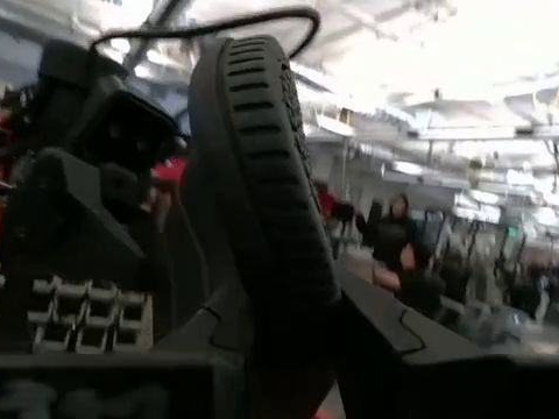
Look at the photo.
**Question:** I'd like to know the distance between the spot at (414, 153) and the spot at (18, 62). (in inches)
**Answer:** about 202.4 inches

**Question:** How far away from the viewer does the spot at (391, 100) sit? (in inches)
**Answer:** about 191.7 inches

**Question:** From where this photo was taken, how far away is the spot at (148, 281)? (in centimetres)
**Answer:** about 14.7 centimetres

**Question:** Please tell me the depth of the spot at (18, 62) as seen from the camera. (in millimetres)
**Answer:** about 4457 millimetres

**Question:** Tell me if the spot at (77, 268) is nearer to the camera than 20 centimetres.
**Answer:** yes

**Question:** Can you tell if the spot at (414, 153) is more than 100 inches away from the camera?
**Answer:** yes

